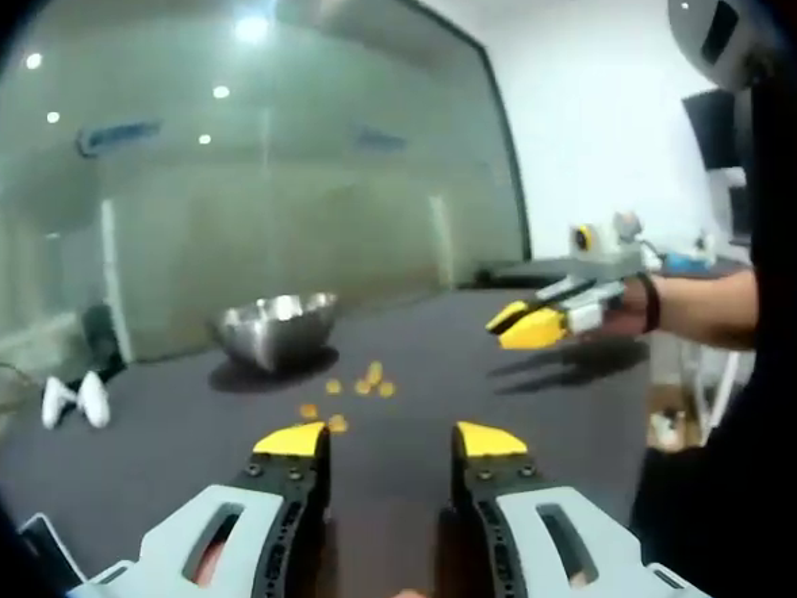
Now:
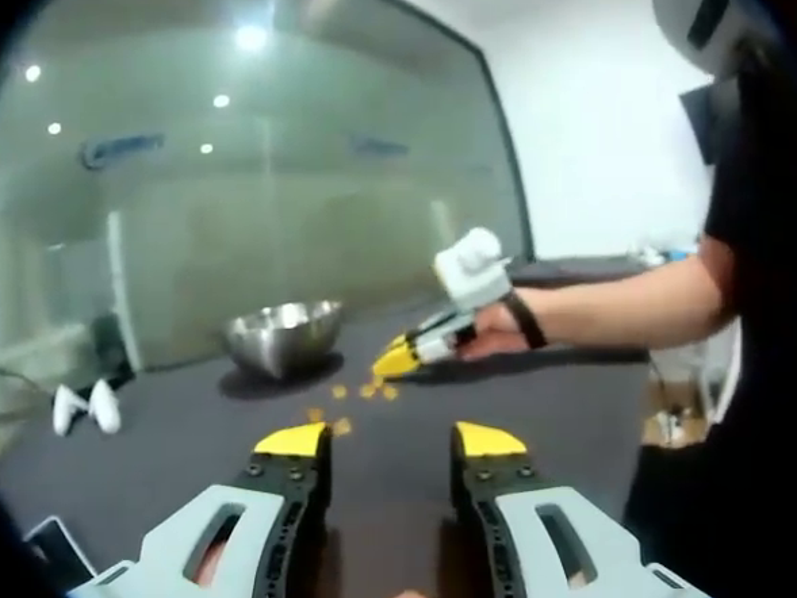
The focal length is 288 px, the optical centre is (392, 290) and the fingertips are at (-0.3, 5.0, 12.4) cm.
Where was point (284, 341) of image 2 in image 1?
[278, 334]
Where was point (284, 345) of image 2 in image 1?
[278, 338]
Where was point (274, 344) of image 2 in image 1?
[267, 337]
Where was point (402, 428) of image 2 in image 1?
[400, 426]
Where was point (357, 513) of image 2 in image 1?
[355, 509]
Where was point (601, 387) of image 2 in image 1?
[603, 387]
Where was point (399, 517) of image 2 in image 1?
[398, 520]
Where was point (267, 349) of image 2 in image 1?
[260, 342]
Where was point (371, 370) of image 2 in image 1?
[366, 365]
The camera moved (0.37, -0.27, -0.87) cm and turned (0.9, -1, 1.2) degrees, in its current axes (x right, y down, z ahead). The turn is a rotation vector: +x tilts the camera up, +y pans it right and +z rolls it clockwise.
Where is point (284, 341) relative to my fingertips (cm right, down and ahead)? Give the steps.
In image 1: (278, 334)
Lens distortion: small
With the camera's turn undone = (278, 334) rotated by (-0.9, 1, -1.2) degrees = (284, 341)
Disparity in x = 284 - 284 = 0 px, too small to triangulate
Estimated depth ≈ 32.5 cm
Right of the camera ≈ -12.9 cm
Down from the camera ≈ 6.2 cm
From the fingertips = (right, down, depth) - fingertips = (-12.9, 6.2, 32.5) - (-0.3, 5.0, 12.4) = (-12.6, 1.2, 20.1) cm
Between the fingers? no
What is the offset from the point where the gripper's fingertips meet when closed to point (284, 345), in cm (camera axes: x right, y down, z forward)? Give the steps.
In image 1: (278, 338)
Lens distortion: small
With the camera's turn undone = (278, 338) rotated by (-0.9, 1, -1.2) degrees = (285, 345)
Disparity in x = 285 - 284 = 1 px, too small to triangulate
Estimated depth ≈ 32.8 cm
Right of the camera ≈ -13.1 cm
Down from the camera ≈ 6.7 cm
From the fingertips = (right, down, depth) - fingertips = (-13.1, 6.7, 32.8) - (-0.3, 5.0, 12.4) = (-12.8, 1.7, 20.4) cm
Between the fingers? no
